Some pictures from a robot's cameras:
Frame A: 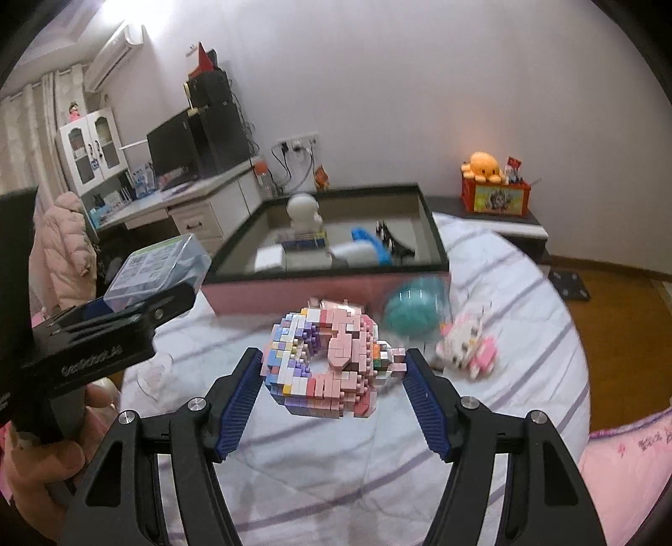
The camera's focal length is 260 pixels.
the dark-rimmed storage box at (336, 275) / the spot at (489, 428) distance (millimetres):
195
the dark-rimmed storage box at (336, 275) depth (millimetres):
241
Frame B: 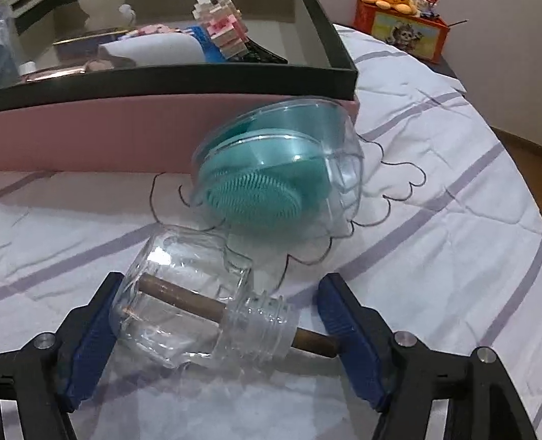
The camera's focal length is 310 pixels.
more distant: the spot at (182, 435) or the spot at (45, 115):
spot at (45, 115)
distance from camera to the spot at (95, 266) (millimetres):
118
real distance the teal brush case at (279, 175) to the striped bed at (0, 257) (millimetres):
140
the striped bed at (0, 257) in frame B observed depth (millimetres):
112
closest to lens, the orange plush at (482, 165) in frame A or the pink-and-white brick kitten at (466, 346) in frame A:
pink-and-white brick kitten
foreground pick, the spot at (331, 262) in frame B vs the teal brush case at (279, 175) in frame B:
teal brush case at (279, 175) in frame B
